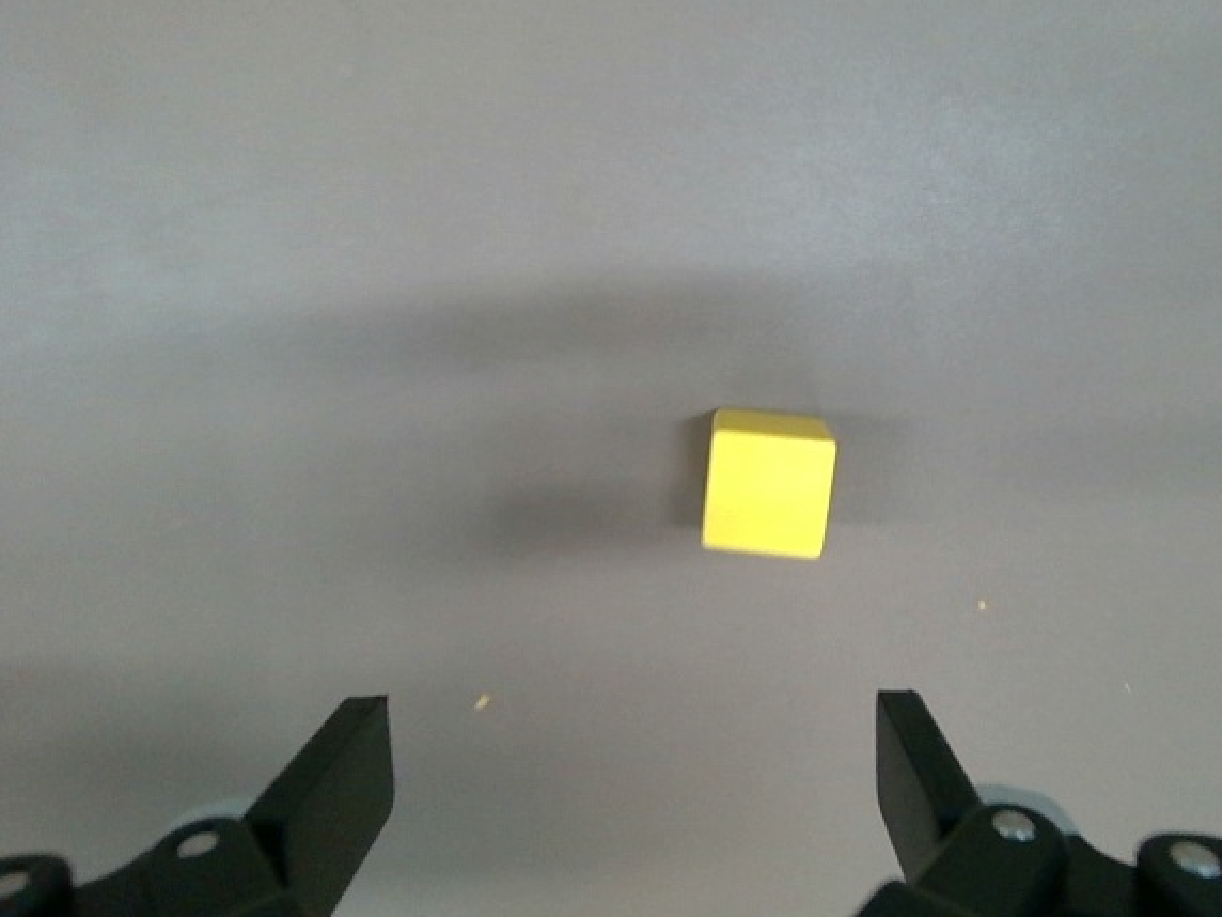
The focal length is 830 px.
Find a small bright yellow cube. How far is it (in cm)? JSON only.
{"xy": [772, 467], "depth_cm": 32.9}
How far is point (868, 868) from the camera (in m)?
0.414
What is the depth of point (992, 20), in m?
0.334
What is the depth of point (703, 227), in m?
0.357
